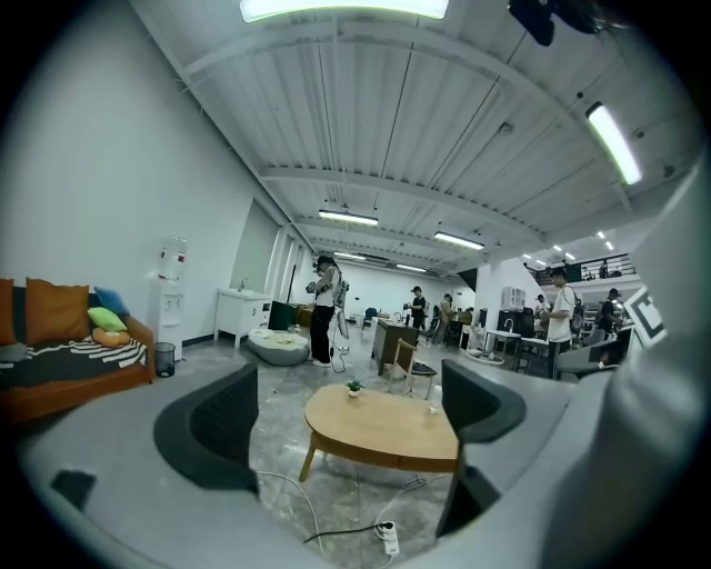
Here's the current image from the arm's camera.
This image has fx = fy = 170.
Estimate the distance from the camera to the table at <379, 430>. [metres]
=> 0.6
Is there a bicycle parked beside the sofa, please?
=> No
What depth does the camera see the point at <412, 187> at, in metres?
=> 2.3
Not the pixel distance, the real one: how far is the table at <379, 430> from the point at <286, 179>, in metres?
=> 3.1
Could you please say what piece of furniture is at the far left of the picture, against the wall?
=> An orange-brown sofa
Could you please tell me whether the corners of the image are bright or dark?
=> Dark
